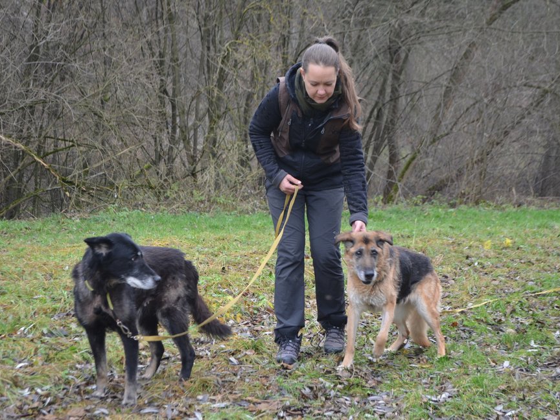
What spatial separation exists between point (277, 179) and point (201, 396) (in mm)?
1844

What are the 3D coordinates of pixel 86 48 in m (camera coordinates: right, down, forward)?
(-5.13, -4.27, 15.62)

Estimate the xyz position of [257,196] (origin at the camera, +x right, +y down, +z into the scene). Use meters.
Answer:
(-0.64, -0.38, 16.83)

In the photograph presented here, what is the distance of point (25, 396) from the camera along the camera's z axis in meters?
4.30

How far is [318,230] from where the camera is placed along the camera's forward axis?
16.9ft

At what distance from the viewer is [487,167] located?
18209 mm

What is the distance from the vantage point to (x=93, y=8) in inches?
627

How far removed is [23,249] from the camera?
9.51 m

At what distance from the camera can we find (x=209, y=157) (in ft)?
55.7

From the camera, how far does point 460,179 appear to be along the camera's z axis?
1862 cm

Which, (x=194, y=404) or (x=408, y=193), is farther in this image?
(x=408, y=193)

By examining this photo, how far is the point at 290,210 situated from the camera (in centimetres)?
510

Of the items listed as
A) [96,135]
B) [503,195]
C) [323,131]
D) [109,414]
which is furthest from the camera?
[503,195]

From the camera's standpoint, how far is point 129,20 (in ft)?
54.5

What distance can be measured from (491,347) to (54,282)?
5.02 m

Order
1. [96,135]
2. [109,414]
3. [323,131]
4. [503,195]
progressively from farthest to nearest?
[503,195] > [96,135] > [323,131] > [109,414]

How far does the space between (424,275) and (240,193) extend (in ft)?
36.5

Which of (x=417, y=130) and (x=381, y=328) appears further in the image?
(x=417, y=130)

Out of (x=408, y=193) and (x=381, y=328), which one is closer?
(x=381, y=328)

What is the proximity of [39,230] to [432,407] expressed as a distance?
1005cm

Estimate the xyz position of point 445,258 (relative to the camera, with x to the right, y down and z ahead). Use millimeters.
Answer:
(2755, 814, 9749)

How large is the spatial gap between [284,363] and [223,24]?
45.9 ft

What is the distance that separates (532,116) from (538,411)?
52.0 feet
